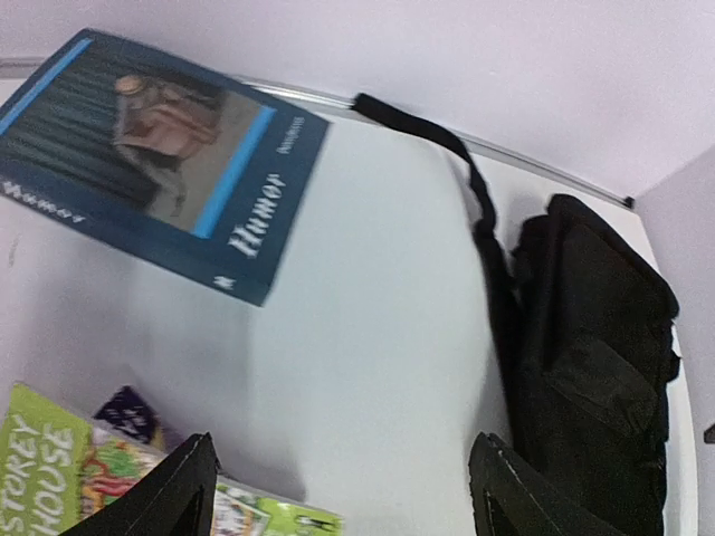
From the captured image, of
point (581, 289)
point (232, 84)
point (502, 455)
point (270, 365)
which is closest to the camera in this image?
point (502, 455)

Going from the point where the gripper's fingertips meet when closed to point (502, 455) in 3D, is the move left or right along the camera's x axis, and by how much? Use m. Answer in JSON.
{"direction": "right", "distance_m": 0.036}

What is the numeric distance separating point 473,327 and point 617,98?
408 mm

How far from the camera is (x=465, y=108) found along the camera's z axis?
0.452 meters

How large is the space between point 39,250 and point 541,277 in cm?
43.9

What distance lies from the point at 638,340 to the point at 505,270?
22.3 cm

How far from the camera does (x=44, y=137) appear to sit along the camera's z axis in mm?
212

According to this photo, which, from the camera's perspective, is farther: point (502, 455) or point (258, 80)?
point (258, 80)

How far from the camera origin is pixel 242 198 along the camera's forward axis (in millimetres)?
260

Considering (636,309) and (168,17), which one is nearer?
(168,17)

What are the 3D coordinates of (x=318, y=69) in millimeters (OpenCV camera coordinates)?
(-32, -209, 381)

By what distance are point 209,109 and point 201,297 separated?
0.497ft

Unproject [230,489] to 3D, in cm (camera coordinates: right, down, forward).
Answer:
(-6.1, 11.9, 16.7)

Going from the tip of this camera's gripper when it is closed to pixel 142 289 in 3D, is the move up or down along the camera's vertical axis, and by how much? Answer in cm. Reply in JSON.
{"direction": "up", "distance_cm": 3.1}

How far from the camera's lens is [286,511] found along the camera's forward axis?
0.560ft

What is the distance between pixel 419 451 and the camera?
0.888 feet

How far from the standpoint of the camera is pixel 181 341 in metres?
0.240

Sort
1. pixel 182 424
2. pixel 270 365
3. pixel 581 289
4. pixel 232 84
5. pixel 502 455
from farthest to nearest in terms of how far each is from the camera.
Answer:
pixel 581 289 > pixel 232 84 > pixel 270 365 > pixel 182 424 > pixel 502 455

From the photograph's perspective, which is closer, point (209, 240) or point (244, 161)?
point (209, 240)

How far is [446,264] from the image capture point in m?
0.360

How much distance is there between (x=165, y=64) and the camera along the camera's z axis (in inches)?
11.17

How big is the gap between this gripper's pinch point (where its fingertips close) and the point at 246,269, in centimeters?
16.7

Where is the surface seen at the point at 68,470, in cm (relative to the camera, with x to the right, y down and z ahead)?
(-14.4, 10.8, 13.9)

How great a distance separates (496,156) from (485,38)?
18.4 cm

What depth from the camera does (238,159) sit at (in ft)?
0.891

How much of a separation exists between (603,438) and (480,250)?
258 mm

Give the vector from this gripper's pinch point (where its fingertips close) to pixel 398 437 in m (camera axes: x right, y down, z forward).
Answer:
(0.038, 0.084, 0.177)
